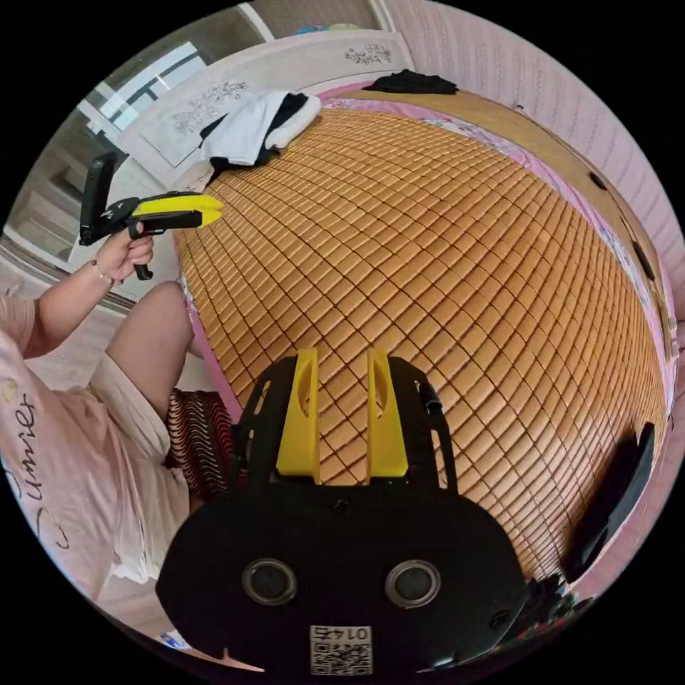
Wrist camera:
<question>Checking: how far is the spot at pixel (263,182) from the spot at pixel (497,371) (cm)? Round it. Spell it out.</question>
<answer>sixty-six centimetres</answer>
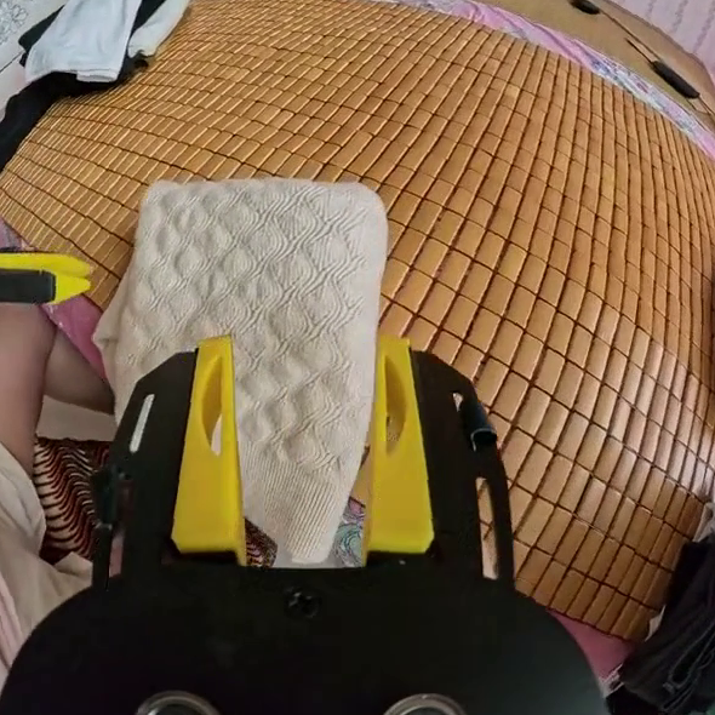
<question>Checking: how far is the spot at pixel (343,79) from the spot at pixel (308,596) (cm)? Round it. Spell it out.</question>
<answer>sixty-one centimetres</answer>
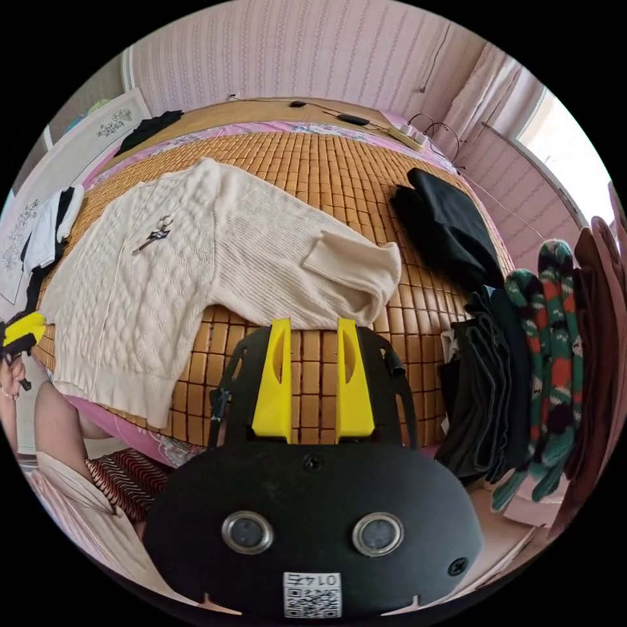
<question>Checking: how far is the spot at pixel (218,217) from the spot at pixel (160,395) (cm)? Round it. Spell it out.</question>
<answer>thirty-one centimetres</answer>
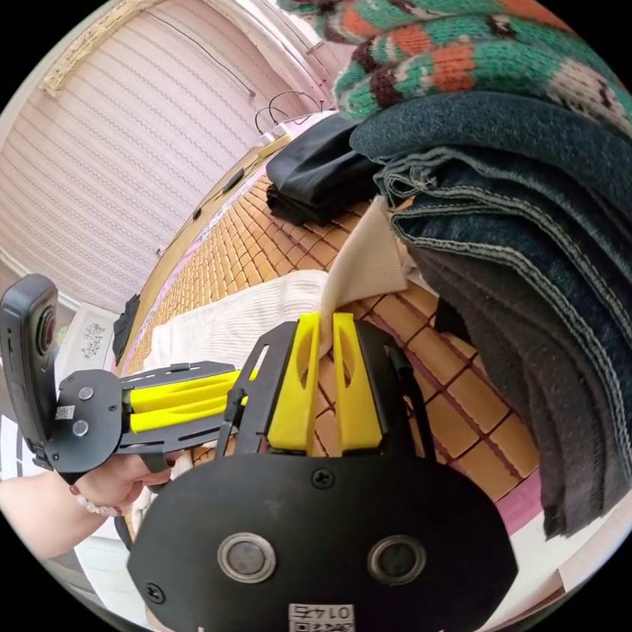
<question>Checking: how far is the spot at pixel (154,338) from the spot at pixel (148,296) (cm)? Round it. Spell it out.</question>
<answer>ninety-two centimetres</answer>
